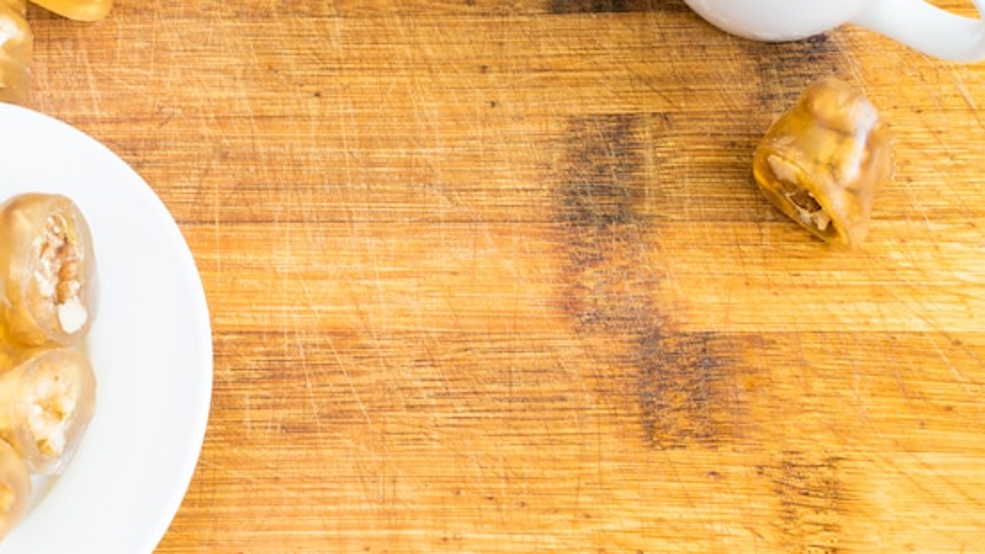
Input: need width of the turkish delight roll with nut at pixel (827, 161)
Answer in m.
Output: 0.034 m
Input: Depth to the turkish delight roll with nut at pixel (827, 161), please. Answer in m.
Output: 0.502 m
